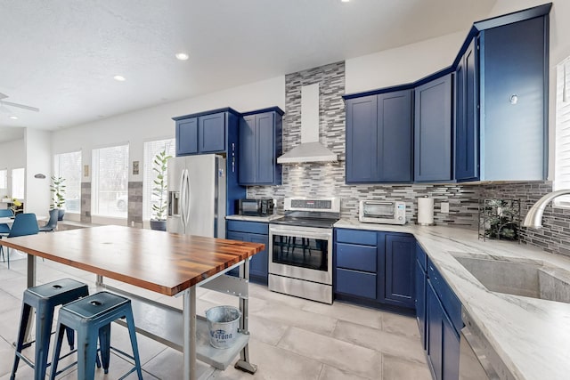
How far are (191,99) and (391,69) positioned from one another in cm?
355

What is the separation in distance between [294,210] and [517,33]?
8.93ft

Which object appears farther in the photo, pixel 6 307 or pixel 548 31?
pixel 6 307

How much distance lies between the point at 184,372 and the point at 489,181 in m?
2.34

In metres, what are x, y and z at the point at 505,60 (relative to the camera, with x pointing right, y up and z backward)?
(1.55, 0.91, -1.65)

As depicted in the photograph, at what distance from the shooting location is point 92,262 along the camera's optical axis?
4.28ft

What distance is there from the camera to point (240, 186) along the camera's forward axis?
150 inches

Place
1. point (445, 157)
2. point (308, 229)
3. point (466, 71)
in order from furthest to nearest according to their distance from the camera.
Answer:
point (308, 229) → point (445, 157) → point (466, 71)

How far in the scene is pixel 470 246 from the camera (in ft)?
5.57

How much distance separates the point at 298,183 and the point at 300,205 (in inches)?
13.6

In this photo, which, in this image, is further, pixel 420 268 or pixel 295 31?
pixel 295 31

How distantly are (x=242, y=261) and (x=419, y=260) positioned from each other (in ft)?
5.04

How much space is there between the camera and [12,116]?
18.1ft

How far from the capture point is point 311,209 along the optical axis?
3330 millimetres

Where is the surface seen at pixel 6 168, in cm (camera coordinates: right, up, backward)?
(-964, 74, -811)

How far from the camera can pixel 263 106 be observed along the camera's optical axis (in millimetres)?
3840

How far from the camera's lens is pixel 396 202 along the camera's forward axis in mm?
2674

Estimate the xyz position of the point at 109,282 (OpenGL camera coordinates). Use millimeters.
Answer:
(-2390, -1265, -3197)

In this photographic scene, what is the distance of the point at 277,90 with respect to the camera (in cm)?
373

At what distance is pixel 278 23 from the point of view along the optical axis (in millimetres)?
2504

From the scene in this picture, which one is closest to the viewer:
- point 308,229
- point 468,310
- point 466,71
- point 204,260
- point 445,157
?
point 468,310

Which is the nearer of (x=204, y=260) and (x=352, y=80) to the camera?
(x=204, y=260)

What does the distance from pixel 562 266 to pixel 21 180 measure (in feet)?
39.1
